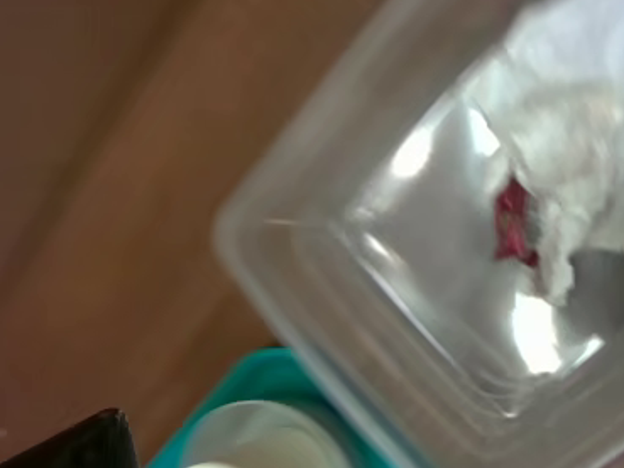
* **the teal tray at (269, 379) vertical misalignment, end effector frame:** Down: 0.171 m
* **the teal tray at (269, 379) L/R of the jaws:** Left
